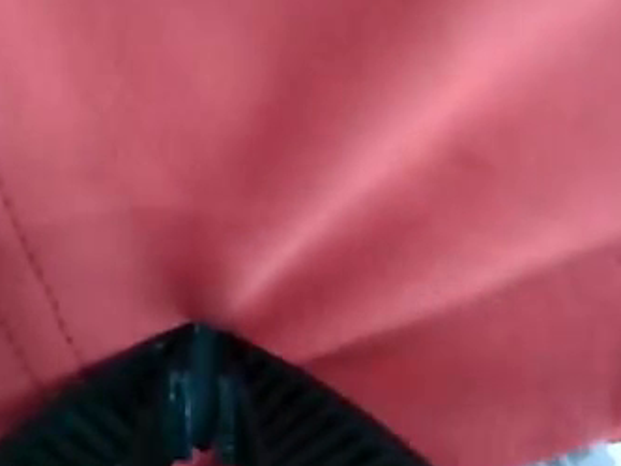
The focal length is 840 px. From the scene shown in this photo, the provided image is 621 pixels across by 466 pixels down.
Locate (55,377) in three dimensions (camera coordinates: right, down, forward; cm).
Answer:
(-3.8, 2.2, 12.5)

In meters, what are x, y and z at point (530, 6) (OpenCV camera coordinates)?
(0.029, -0.030, 0.113)

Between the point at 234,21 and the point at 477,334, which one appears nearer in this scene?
the point at 234,21

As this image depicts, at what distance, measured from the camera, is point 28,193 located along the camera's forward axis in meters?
0.110

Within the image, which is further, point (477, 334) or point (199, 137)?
point (477, 334)

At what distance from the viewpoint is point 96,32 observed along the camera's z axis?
10.2cm

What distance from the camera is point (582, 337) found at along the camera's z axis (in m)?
0.155

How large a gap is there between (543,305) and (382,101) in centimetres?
5.8

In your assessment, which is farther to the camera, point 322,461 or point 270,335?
point 270,335

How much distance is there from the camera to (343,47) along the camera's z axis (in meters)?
0.110

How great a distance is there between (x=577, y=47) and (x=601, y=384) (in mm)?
65

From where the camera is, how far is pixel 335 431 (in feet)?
0.338

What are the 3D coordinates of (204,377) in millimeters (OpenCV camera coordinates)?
(-15, 21, 123)

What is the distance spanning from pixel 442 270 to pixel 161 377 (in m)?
0.050

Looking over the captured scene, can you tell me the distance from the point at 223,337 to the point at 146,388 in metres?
0.021

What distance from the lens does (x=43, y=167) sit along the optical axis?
0.109 m

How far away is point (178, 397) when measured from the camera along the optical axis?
4.59 inches

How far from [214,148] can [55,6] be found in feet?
0.092

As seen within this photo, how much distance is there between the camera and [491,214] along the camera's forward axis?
0.441 feet

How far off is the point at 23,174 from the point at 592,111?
0.083 metres

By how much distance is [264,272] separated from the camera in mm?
126
